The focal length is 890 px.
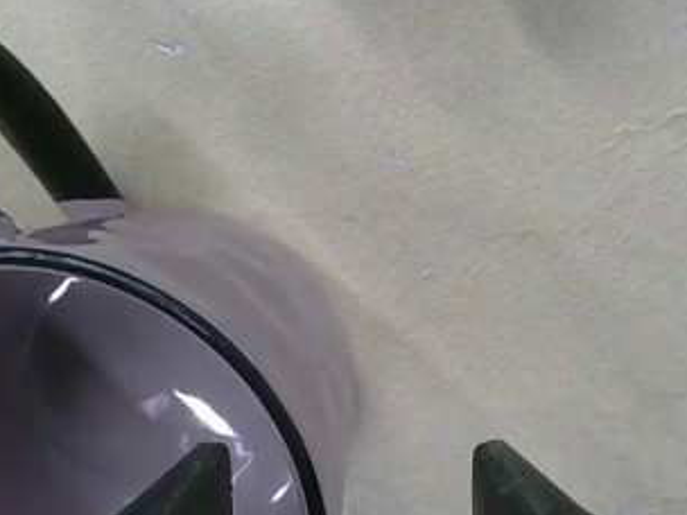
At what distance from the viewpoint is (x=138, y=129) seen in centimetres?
20.6

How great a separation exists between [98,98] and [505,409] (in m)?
0.118

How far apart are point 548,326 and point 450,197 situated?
0.122ft

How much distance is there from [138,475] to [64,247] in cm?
10.8

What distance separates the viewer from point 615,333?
20.2 cm

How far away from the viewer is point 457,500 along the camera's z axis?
212mm

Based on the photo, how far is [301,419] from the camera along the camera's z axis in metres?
0.129

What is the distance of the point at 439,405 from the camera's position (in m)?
0.209

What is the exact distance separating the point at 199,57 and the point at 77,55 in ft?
0.091

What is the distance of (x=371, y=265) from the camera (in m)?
0.206

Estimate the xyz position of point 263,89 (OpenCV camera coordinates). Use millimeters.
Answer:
(-18, -37, 202)

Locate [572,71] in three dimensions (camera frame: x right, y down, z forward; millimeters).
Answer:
(49, -40, 195)

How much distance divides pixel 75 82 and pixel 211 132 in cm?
3.2

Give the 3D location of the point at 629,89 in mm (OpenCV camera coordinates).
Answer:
(61, -36, 195)

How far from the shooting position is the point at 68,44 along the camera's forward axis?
0.205 metres

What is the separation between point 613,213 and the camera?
199 millimetres

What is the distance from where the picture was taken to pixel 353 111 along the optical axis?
20.1 cm
